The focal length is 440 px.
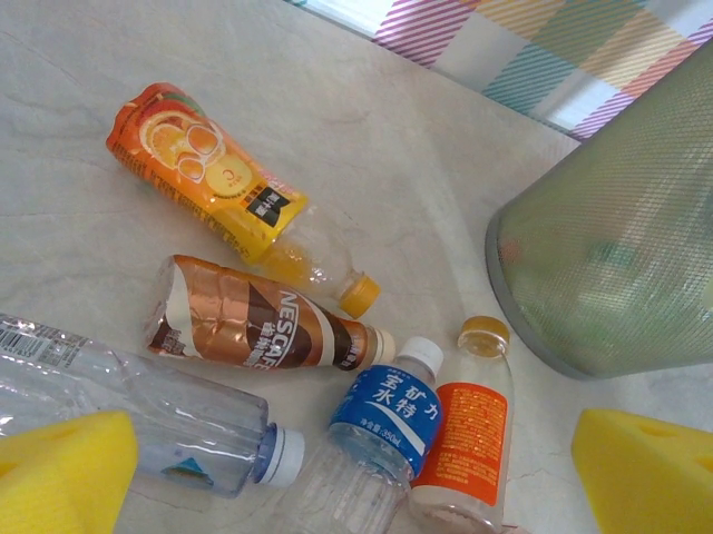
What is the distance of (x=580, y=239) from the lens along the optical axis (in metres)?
0.355

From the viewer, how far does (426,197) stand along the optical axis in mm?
445

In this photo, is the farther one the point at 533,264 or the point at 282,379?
the point at 533,264

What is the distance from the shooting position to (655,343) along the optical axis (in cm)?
34.4

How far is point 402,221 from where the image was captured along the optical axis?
415 mm

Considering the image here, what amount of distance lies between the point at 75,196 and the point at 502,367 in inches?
13.22

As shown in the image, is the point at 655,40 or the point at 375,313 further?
the point at 655,40

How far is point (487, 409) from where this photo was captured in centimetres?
29.8

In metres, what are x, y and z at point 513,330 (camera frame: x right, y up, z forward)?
(0.158, -0.061, 0.423)

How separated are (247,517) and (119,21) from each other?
389mm

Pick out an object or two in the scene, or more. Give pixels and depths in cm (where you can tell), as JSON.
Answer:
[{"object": "blue-labelled water bottle", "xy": [384, 417]}, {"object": "orange-labelled bottle", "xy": [468, 434], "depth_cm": 28.5}, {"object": "white cap", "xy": [287, 457], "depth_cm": 23.9}, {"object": "brown Nescafe bottle", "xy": [255, 328], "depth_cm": 24.5}, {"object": "orange juice bottle", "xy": [213, 183], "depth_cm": 27.5}]

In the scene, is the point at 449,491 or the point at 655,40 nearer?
the point at 449,491

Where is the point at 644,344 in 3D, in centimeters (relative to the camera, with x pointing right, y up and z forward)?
(23.8, -6.2, 35.0)

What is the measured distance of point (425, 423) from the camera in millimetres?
264

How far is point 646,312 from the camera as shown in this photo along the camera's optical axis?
32.8 centimetres

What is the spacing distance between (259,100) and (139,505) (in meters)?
0.324

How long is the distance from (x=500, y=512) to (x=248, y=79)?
396 millimetres

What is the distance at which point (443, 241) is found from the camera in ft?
1.410
